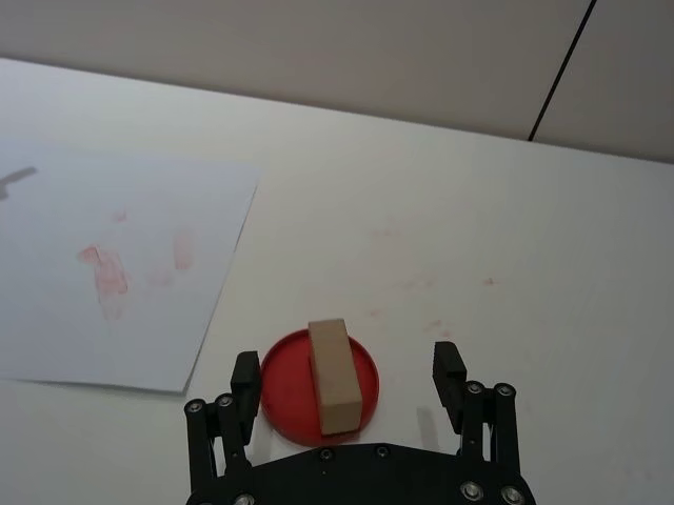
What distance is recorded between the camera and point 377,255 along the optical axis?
12.24 inches

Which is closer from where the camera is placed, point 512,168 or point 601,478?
point 601,478

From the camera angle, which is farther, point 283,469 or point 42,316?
point 42,316

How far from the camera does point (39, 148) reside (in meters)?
0.346

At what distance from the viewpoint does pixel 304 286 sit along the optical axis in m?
0.287

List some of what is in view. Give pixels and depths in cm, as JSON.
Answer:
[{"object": "tabletop", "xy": [401, 253], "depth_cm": 31.5}, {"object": "stamp", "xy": [334, 375], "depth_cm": 20.5}]

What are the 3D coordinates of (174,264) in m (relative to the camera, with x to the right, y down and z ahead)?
(-0.114, 0.008, 0.286)

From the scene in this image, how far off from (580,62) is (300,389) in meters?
0.435

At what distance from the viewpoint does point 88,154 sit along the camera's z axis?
0.348 metres

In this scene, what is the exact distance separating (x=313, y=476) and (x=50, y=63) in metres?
0.551

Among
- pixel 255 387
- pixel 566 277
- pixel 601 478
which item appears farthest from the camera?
pixel 566 277

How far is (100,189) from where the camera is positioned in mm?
321

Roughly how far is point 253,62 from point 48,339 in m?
0.342

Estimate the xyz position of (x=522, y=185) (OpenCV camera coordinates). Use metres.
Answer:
(0.172, -0.063, 0.385)

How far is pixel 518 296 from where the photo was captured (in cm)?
30.2

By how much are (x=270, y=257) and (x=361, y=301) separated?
0.073m

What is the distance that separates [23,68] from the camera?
1.436ft

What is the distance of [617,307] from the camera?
0.997 ft
